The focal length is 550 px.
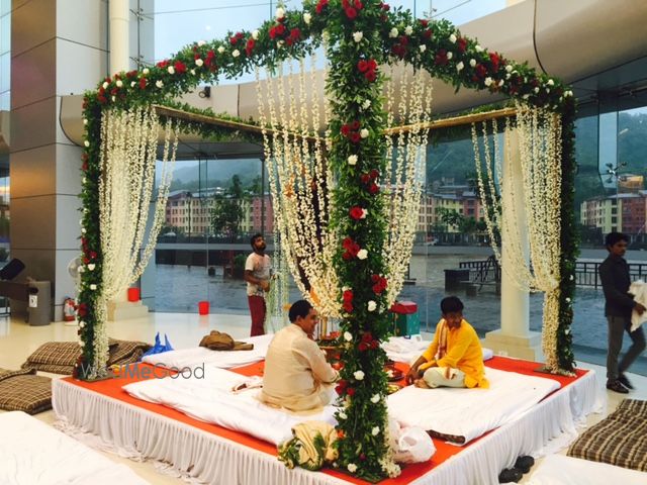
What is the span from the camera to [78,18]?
34.7 feet

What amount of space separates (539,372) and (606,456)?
179 centimetres

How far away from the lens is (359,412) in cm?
316

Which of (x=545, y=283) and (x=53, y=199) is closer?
(x=545, y=283)

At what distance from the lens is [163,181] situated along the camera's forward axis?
6074 mm

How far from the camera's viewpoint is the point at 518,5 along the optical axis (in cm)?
555

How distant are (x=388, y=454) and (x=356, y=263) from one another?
1113 mm

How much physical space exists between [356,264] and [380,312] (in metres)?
0.32

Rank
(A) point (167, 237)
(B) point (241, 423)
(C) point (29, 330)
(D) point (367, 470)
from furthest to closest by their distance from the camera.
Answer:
1. (A) point (167, 237)
2. (C) point (29, 330)
3. (B) point (241, 423)
4. (D) point (367, 470)

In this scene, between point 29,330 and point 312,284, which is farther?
point 29,330

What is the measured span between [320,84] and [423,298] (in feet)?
13.9

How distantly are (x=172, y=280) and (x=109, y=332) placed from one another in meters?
4.69

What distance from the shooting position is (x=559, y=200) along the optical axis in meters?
5.18

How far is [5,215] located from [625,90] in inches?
491

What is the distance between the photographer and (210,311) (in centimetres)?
1162

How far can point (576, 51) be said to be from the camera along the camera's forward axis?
509cm

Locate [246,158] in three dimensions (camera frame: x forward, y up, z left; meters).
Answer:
(11.73, 1.81, 1.65)

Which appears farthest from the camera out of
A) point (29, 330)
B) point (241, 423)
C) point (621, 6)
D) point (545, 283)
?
point (29, 330)

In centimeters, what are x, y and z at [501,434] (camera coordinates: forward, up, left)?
(380, -133, -124)

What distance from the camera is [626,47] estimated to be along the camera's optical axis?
15.9ft

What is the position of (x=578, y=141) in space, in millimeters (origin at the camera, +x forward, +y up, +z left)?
(7324, 1344, -3412)

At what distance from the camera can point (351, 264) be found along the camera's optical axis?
319 cm
